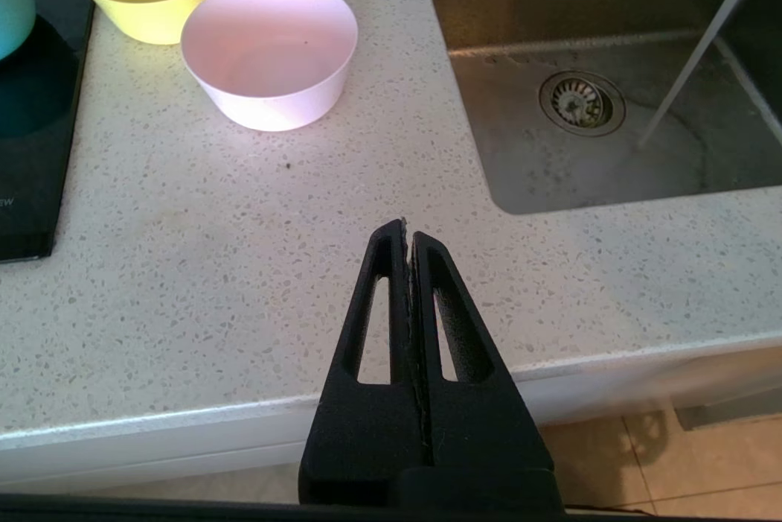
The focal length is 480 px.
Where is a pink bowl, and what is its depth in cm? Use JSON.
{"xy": [270, 56], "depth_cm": 36.3}
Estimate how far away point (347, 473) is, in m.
0.071
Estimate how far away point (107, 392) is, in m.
0.272
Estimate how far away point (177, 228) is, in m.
0.316
